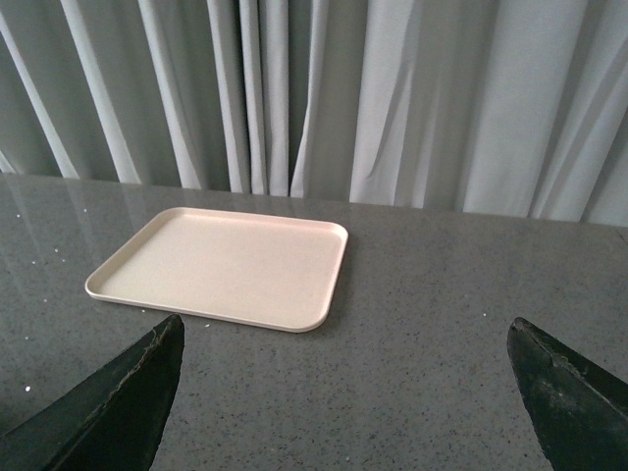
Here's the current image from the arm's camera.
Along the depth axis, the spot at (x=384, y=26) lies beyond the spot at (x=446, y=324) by 6.7cm.
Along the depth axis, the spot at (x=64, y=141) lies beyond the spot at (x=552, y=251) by 18.4cm.
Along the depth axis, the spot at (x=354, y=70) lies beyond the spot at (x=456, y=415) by 24.5cm.
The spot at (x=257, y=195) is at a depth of 70.9cm.
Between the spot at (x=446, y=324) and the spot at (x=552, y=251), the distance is 24.0cm.
